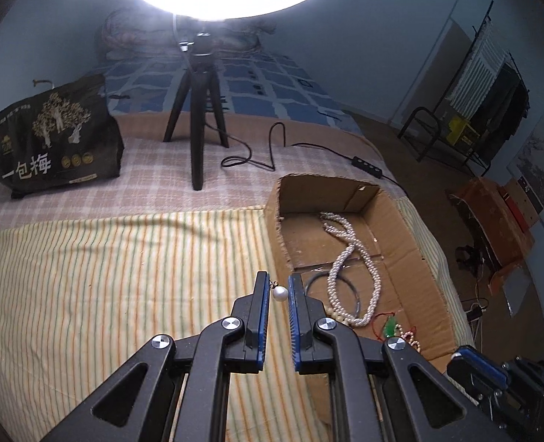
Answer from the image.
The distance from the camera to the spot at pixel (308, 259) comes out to 0.254 m.
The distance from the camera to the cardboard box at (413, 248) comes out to 0.244 m.
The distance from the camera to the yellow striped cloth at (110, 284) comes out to 0.179 m.
